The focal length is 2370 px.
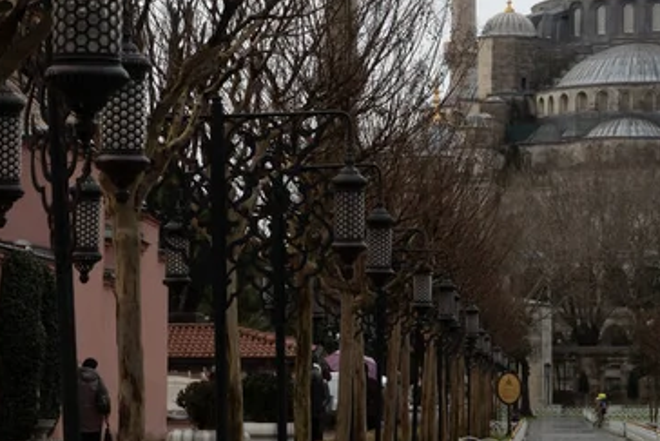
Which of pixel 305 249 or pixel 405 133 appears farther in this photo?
pixel 405 133

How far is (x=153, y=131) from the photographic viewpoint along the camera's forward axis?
12.6 meters

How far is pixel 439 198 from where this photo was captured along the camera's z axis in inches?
1101

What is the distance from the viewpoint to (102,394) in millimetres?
24303

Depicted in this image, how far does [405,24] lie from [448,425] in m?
17.2

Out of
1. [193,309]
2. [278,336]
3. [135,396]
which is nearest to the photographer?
[135,396]

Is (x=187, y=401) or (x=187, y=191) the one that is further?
(x=187, y=401)

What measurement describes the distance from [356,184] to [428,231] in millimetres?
12879

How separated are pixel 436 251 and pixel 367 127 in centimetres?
205

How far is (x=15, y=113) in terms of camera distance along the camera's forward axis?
9620mm

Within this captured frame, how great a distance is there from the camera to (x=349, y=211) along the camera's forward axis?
14.7m

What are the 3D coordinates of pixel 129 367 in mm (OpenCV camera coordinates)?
(-1035, 759, 12272)

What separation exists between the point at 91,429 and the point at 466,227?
11577 millimetres

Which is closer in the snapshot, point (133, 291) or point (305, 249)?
point (133, 291)

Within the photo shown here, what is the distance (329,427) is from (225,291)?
95.2ft

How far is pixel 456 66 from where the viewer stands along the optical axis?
89.1ft

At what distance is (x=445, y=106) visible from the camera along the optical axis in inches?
1060

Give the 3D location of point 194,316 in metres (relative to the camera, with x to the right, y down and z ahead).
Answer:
(-3.21, 2.28, 56.40)

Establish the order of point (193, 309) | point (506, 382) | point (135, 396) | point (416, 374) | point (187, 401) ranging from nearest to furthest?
1. point (135, 396)
2. point (187, 401)
3. point (416, 374)
4. point (506, 382)
5. point (193, 309)

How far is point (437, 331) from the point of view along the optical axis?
29.4 m

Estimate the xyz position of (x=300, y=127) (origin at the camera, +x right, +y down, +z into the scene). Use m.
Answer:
(-0.23, -0.70, 17.89)

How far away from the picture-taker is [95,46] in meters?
6.87

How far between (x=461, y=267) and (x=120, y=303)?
2247 cm
